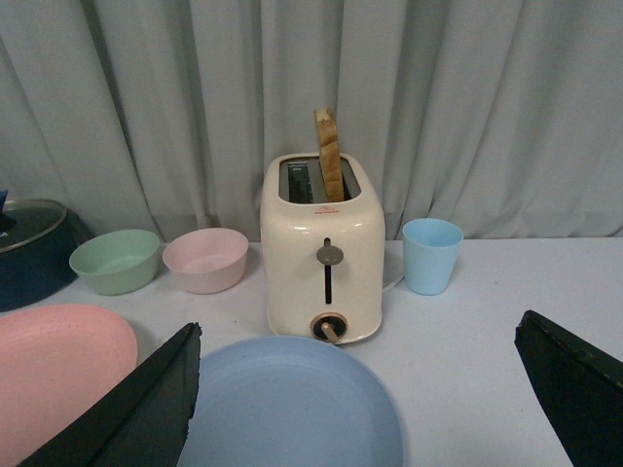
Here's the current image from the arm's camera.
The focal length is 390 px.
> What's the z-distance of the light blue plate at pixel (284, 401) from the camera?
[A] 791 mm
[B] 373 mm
B
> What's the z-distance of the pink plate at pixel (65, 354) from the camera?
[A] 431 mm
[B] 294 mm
A
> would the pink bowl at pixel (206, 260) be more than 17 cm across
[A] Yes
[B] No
B
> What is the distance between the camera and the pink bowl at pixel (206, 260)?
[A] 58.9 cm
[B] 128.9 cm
A
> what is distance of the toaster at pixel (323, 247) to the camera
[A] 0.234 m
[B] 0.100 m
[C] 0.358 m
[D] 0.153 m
C
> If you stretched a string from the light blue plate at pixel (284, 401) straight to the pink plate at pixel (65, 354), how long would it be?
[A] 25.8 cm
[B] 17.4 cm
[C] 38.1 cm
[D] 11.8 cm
A
